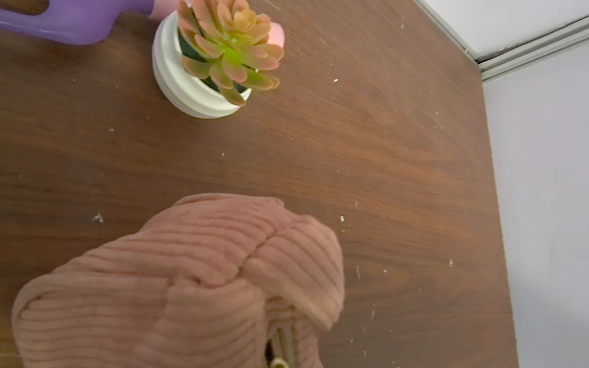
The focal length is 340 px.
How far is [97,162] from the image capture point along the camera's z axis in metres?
0.20

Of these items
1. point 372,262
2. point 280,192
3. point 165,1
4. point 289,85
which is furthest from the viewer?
point 372,262

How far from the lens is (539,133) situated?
64.9 centimetres

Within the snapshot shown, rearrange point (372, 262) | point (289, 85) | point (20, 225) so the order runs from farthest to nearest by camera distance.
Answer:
point (372, 262) > point (289, 85) > point (20, 225)

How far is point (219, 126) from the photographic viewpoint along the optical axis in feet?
0.84

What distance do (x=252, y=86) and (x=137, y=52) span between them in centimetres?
8.2

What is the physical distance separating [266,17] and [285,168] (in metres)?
0.12

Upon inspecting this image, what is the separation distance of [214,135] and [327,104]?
142 mm

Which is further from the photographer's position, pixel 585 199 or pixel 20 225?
pixel 585 199

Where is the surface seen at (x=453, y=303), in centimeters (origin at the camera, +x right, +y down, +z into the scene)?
(21.1, 14.8, 45.3)

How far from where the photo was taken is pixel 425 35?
0.56 metres

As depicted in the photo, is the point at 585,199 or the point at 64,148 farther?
the point at 585,199

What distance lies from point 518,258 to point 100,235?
703 millimetres

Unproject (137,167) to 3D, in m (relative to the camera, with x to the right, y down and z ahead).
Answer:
(-0.096, -0.009, 0.209)

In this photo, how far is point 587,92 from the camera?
605mm

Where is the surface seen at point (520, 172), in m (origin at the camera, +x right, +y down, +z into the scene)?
(0.440, -0.022, 0.660)

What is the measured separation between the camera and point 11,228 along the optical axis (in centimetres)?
16.4

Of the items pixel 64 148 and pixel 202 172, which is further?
pixel 202 172

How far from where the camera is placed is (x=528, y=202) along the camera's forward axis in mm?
644

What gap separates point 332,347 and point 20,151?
0.837 feet

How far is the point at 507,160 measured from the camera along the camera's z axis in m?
0.68

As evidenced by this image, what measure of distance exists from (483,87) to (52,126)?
2.607 feet

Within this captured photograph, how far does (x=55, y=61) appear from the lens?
0.616 feet
